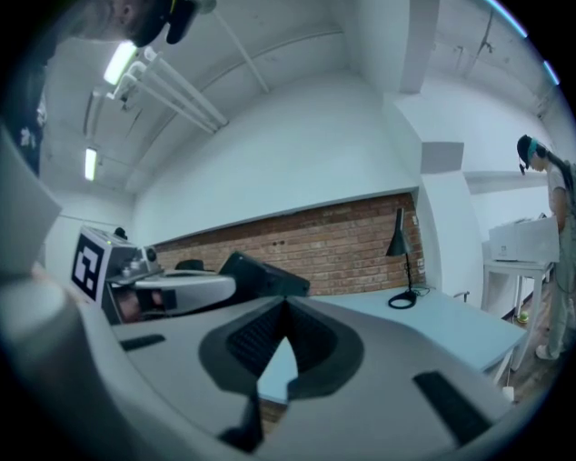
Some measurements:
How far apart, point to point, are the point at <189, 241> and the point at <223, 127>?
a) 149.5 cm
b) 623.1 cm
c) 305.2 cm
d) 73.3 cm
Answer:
a
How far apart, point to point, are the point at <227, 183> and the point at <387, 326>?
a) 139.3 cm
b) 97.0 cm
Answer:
a
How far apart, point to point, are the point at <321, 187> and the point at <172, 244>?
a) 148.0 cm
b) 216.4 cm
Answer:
b
